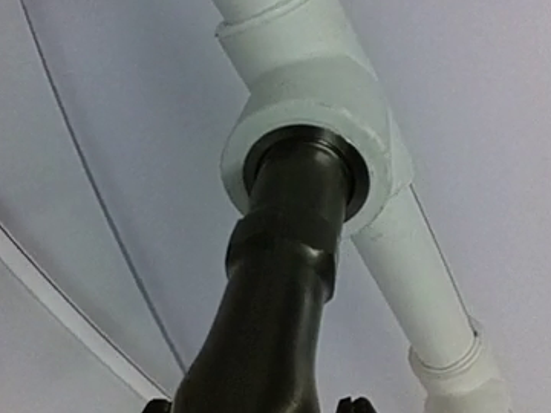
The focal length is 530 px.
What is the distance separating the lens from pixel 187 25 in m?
0.583

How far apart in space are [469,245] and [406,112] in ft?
0.550

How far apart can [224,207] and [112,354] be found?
0.219 metres

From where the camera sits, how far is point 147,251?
0.678 meters

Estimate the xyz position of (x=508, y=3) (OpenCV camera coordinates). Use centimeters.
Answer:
(24.9, -21.0, 49.1)

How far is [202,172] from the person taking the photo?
24.69 inches

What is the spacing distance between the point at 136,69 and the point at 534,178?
48.3cm

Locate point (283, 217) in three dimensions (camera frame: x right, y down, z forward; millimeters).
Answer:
(2, 2, 105)

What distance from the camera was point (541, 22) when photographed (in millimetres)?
487

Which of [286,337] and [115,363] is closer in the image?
[286,337]

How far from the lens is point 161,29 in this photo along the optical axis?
1.942 feet

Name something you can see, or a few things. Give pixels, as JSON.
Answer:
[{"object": "water faucet", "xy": [283, 295]}, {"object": "white tee fitting", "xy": [314, 94]}]

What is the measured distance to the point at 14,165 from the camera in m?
0.520

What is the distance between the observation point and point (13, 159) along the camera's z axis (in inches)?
20.48

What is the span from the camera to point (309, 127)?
136mm

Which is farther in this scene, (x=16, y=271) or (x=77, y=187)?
(x=77, y=187)

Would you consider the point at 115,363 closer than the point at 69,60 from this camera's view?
Yes

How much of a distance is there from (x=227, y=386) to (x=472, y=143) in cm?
52.6
